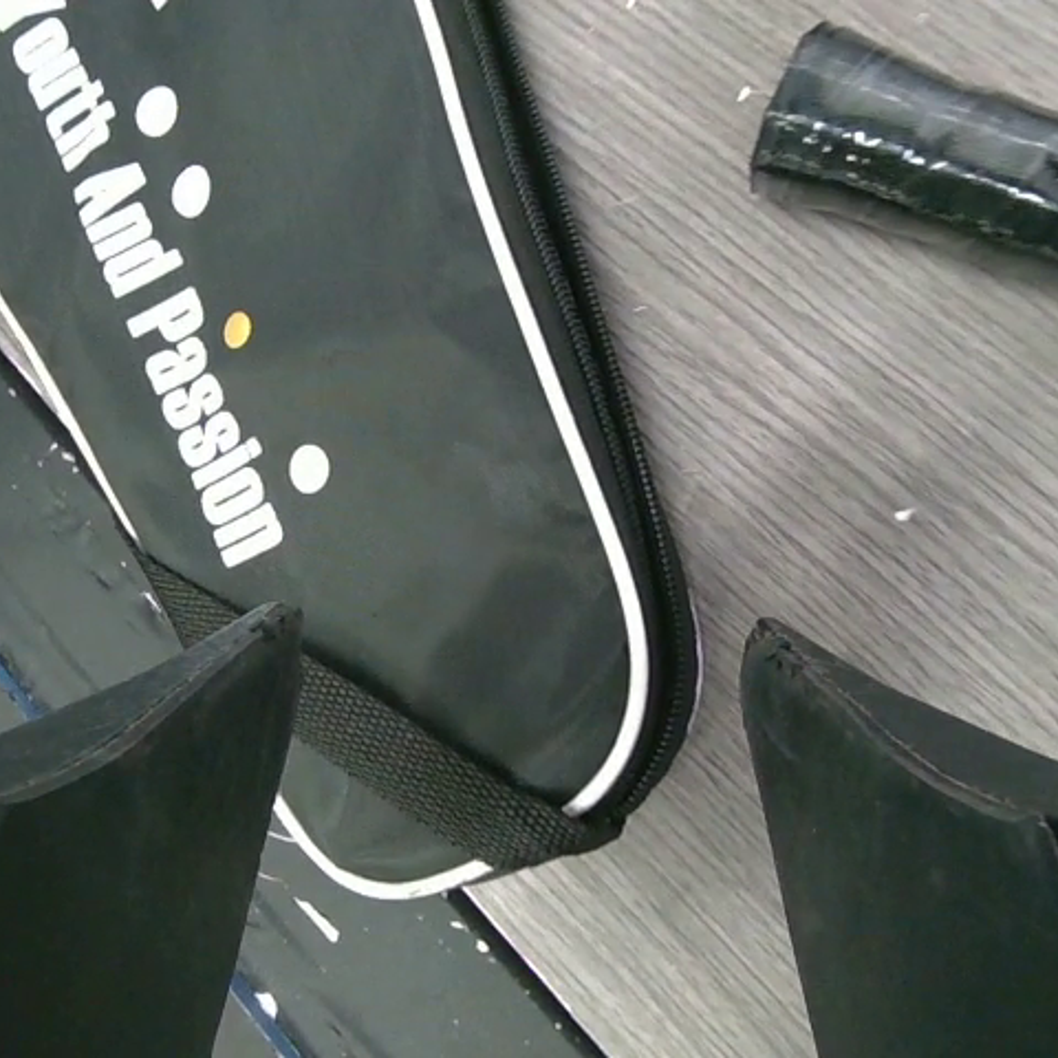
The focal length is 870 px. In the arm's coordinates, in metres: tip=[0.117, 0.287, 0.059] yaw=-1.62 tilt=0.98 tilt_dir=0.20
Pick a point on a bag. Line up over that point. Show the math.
Bag: at (272, 236)
Where the gripper would land: (545, 627)
Error right in the image ≈ -0.067 m
Error up in the image ≈ 0.087 m
Image right, in the arm's axes = (cos(yaw), sin(yaw)) = (cos(-1.62), sin(-1.62)) = (-0.049, -0.999)
Image up, in the arm's axes = (-sin(yaw), cos(yaw)) = (0.999, -0.049)
Move = error right × image right + error up × image up = -0.067 × (-0.049, -0.999) + 0.087 × (0.999, -0.049) = (0.090, 0.063) m
New position = tip + move = (0.117, 0.287) + (0.090, 0.063) = (0.207, 0.350) m
Length of the move = √(0.090² + 0.063²) = 0.110 m
Already lined up (within 0.02 m)? 0.110 ≥ 0.02, so no
